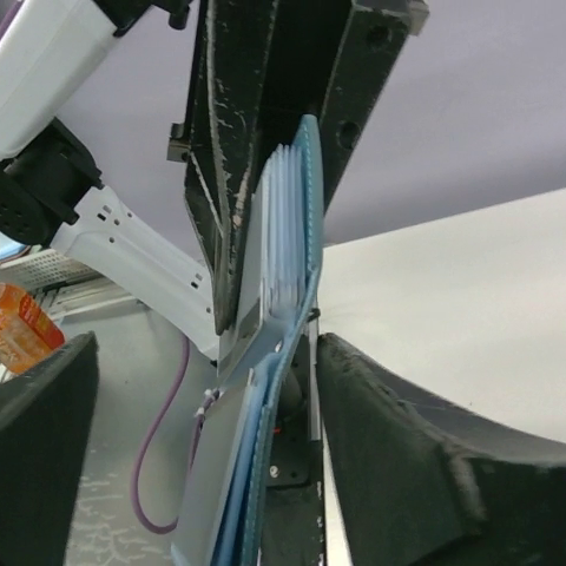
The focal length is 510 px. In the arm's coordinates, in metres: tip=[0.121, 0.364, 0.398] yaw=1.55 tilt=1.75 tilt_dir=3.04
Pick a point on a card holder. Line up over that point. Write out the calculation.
Card holder: at (282, 260)
Going straight down, the gripper lands: below the picture
Offset right in the picture ≈ 0.029 m
Offset up in the picture ≈ 0.010 m
Picture right, in the arm's axes = (cos(yaw), sin(yaw)) = (cos(1.55), sin(1.55)) = (0.021, 1.000)
Picture up, in the arm's axes = (-sin(yaw), cos(yaw)) = (-1.000, 0.021)
Move = offset right × picture right + offset up × picture up = 0.029 × (0.021, 1.000) + 0.010 × (-1.000, 0.021) = (-0.009, 0.029) m
Target = tip + move = (0.121, 0.364) + (-0.009, 0.029) = (0.112, 0.393) m
Length of the move = √((-0.009)² + 0.029²) = 0.030 m
Lined up before moving (within 0.02 m)? 0.030 ≥ 0.02, so no
